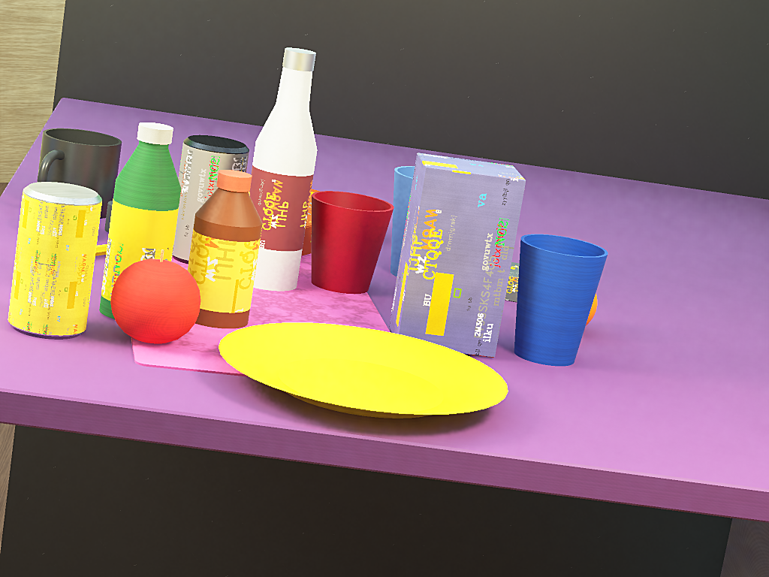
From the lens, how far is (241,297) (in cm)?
181.4

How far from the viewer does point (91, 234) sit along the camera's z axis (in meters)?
1.70

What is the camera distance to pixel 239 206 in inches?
70.78

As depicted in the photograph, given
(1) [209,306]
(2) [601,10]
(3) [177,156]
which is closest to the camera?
(1) [209,306]

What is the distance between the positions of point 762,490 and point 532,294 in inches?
13.09

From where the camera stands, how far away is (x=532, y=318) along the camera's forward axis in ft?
6.11

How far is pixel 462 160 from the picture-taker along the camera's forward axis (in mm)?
1867

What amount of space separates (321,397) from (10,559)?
58.82 inches

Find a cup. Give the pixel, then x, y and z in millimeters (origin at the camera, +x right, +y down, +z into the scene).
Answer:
[555,296], at (156, 7, 1849)

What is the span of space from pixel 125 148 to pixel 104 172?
41.7 centimetres

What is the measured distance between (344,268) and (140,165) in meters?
0.30

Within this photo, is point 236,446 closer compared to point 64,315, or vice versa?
point 236,446

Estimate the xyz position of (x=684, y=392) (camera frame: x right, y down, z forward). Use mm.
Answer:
(274, 95, 1855)

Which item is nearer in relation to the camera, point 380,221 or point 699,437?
point 699,437

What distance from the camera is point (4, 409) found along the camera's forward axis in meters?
1.56

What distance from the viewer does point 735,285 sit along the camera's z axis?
2.34 metres

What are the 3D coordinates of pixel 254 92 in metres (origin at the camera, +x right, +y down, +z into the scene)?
(-0.183, -0.277, 2.864)

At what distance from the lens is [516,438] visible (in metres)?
1.64

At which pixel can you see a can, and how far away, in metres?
(54, 260), 1.684 metres
